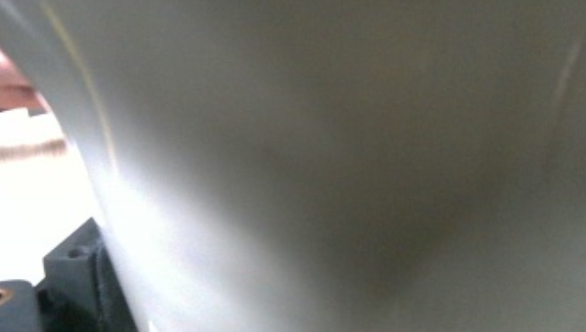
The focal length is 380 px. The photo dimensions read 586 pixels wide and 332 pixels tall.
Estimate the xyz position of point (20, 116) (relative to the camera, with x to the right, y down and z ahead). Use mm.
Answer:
(-275, -50, 388)

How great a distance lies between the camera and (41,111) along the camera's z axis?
0.400 m

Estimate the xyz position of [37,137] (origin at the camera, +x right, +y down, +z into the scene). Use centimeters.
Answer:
(-22.9, -2.5, 34.5)

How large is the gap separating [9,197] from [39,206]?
1.17 inches

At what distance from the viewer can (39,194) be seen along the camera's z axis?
26.8 centimetres

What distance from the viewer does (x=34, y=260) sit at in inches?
8.30

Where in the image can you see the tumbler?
(351,132)

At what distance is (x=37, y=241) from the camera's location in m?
0.225

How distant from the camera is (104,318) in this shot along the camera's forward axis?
6.9 centimetres

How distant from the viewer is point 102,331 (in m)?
0.069

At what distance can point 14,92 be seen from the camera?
0.295 m

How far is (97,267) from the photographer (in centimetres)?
6.8

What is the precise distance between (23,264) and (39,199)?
6.7cm
